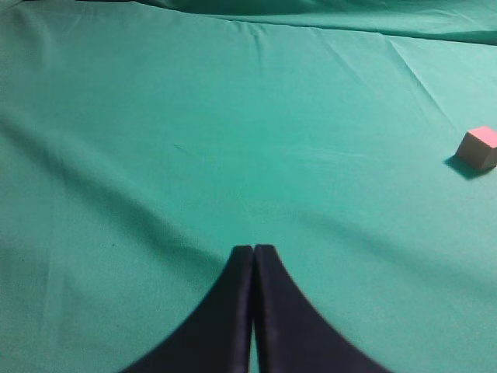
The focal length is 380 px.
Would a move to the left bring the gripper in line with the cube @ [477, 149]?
no
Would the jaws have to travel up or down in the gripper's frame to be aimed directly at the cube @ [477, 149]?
down
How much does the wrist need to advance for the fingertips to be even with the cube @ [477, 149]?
27 cm
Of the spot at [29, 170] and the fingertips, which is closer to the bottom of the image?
the fingertips
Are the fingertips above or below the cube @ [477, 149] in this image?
below
